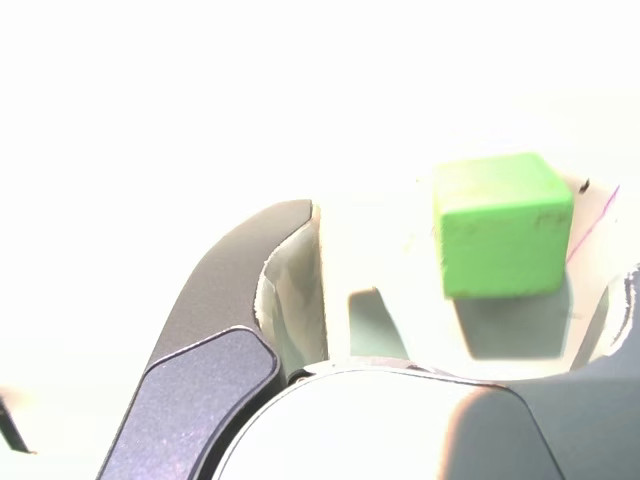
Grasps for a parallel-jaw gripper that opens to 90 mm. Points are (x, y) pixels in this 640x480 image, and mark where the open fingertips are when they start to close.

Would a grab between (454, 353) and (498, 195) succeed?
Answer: No

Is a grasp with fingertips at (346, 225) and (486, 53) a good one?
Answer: No

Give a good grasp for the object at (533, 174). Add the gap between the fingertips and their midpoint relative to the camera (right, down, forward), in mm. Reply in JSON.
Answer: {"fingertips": [[401, 245], [587, 171]], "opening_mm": 74, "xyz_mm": [68, -12, 157]}

